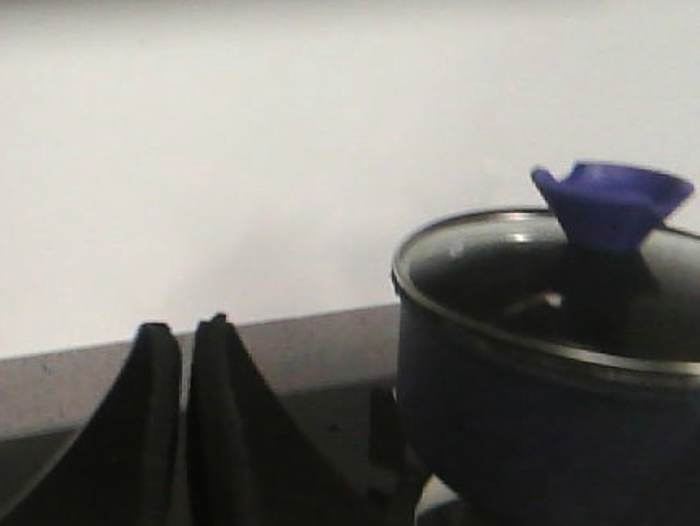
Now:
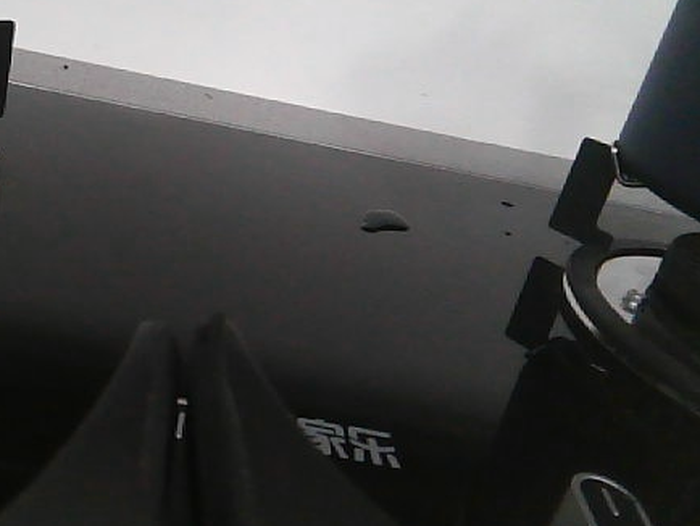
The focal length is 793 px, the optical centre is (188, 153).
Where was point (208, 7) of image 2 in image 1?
[21, 285]
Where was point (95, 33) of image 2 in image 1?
out of view
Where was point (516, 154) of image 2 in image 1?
[344, 320]
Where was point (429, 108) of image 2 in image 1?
[256, 302]
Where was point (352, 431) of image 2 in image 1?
out of view
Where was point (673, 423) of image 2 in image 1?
out of view
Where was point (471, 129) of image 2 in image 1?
[299, 307]
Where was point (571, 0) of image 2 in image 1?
[346, 178]
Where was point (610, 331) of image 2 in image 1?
out of view
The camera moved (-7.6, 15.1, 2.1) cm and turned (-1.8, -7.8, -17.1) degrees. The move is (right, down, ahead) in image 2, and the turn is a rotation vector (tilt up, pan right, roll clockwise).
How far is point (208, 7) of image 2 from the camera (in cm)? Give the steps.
In image 1: (21, 285)
Lens distortion: small
Without the rotation = (21, 285) rotated by (1.8, 7.8, 17.1) degrees = (103, 220)
Disparity in y = 220 - 7 = 213 px
Pixels from centre = 220 - 153 = 67 px
Depth = (focal length × move down - pixels from centre × move ahead) / disparity = (793 × 15.1 - 67 × 2.1) / 213 = (11974.3 - 140.7) / 213 = 11833.6 / 213 = 55.6 cm
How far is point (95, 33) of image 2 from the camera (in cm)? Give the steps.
In image 1: out of view, so can't triangulate
Estimated depth ≈ 56.4 cm
